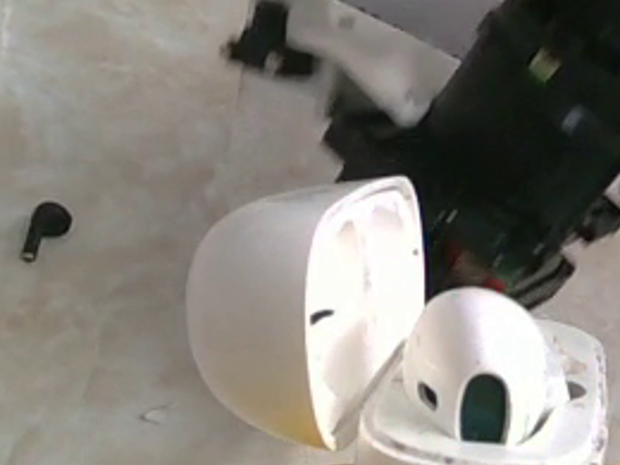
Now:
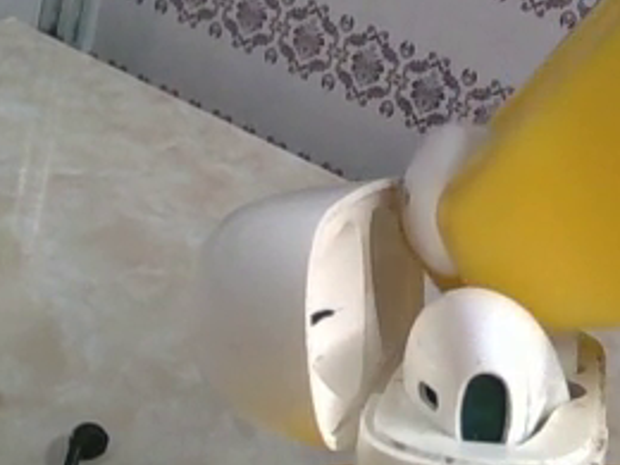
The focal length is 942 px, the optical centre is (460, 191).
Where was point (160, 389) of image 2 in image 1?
[126, 177]
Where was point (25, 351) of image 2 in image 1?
out of view
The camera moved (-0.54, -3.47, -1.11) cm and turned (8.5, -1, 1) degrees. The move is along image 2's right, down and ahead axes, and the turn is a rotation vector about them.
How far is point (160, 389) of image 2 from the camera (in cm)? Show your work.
Match in image 1: (126, 177)
Lens distortion: small
Without the rotation = (126, 177) rotated by (-8.5, 1, -1) degrees = (142, 323)
Disparity in y = 323 − 389 = -66 px
Pixels from centre = 323 − 191 = 132 px
Depth = (focal length × move down − pixels from centre × move ahead) / disparity = (942 × (-3.47) − 132 × (-1.11)) / (-66) = (-3268.74 − (-146.52)) / (-66) = -3122.22 / (-66) = 47.3 cm
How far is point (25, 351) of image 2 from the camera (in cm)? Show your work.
Match in image 1: out of view, so can't triangulate
Depth by eye ≈ 45.6 cm
